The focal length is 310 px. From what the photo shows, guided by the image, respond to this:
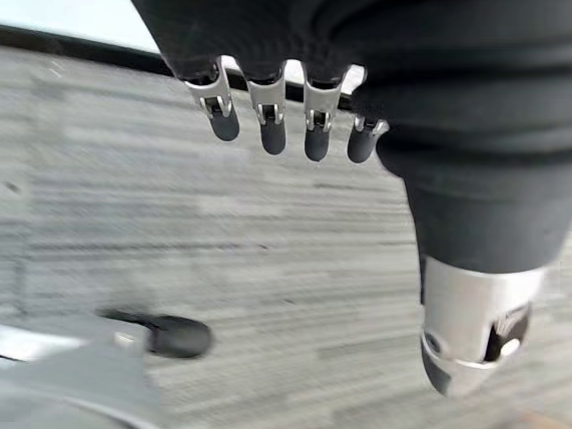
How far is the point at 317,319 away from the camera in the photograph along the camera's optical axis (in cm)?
64.1

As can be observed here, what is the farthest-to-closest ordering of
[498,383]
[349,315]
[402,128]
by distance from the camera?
[498,383], [349,315], [402,128]

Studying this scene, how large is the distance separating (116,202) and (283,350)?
407 mm

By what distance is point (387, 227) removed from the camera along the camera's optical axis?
2.440 feet

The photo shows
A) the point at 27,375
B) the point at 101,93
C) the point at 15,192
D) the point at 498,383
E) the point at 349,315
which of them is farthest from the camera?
the point at 498,383

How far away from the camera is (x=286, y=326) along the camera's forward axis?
61.5 centimetres

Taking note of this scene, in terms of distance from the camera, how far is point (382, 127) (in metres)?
0.140

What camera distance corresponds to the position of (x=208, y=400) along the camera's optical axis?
0.544 meters

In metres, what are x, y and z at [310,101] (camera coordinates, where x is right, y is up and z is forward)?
(0.012, 0.054, 0.154)

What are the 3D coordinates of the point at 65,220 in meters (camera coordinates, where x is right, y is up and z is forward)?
(-0.353, -0.010, 0.518)

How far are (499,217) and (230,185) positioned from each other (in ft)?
1.943

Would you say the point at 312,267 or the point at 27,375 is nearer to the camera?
the point at 27,375

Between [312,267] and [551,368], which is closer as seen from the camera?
[312,267]

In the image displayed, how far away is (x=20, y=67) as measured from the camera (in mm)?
533

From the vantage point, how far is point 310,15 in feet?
0.207

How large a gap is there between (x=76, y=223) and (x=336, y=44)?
0.577 m

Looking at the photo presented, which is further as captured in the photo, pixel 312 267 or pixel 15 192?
pixel 312 267

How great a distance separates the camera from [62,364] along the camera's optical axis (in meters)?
0.211

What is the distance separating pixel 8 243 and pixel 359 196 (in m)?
0.643

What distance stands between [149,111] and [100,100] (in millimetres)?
78

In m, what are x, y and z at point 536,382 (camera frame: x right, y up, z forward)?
(0.710, -0.476, 0.852)

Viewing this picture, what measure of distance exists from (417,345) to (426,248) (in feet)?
2.539

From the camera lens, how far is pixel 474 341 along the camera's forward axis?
0.065 metres
